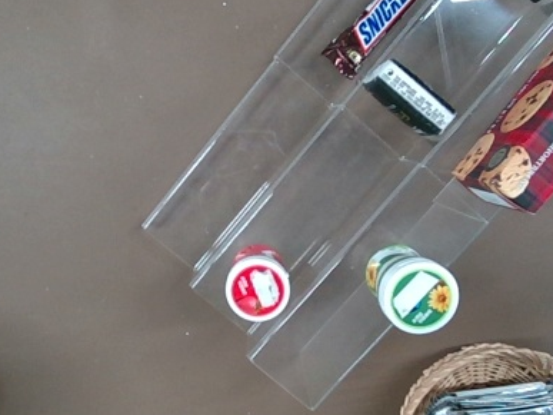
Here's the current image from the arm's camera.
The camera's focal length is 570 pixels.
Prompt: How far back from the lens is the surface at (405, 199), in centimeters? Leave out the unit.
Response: 59.5

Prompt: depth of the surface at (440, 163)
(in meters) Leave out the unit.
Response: 0.604

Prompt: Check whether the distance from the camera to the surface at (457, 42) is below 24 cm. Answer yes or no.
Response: No.

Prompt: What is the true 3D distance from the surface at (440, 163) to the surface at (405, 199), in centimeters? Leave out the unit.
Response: 5.4

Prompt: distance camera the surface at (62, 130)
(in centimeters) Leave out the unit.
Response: 60.8

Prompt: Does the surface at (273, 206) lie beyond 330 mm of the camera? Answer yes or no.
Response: Yes.

